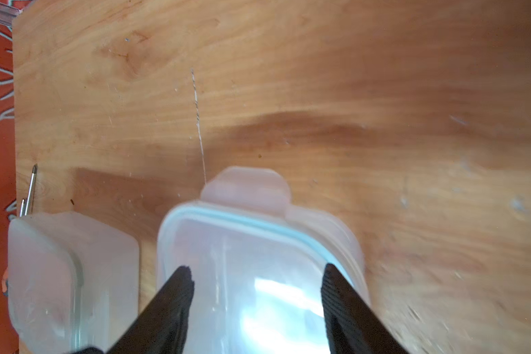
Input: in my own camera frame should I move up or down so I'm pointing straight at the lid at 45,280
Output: down
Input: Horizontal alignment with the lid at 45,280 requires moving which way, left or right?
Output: left
